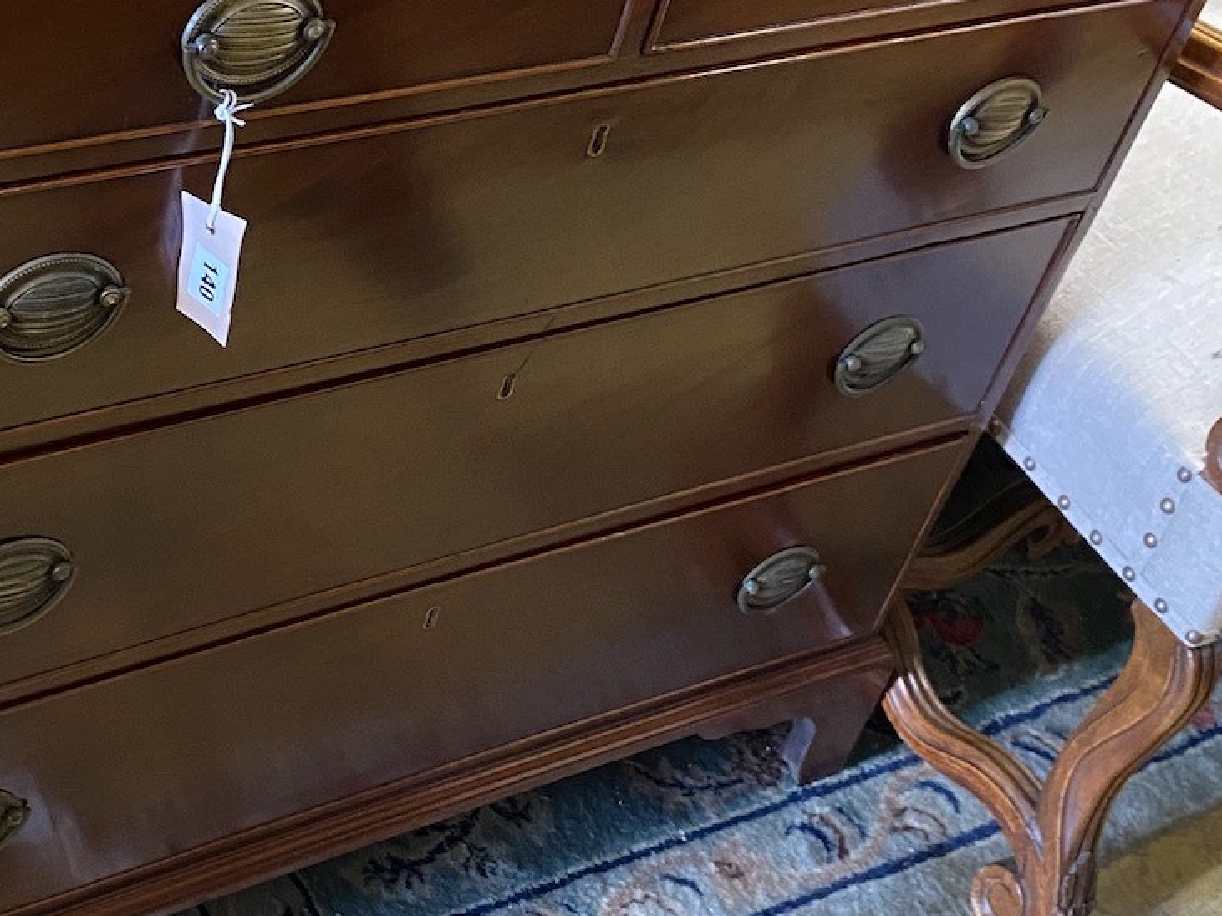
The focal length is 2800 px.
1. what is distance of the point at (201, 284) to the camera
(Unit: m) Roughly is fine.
~1.4 meters
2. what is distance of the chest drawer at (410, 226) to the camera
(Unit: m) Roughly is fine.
~1.5 meters
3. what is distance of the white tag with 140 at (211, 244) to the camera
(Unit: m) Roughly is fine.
~1.4 meters
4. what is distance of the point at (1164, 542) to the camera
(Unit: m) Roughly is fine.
~1.8 meters
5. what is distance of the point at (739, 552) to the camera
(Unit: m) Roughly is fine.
~1.8 meters
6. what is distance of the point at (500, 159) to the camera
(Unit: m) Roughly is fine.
~1.5 meters
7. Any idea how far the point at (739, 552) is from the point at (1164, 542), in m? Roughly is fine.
~0.3 meters
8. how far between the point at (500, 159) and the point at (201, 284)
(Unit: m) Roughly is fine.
~0.2 meters
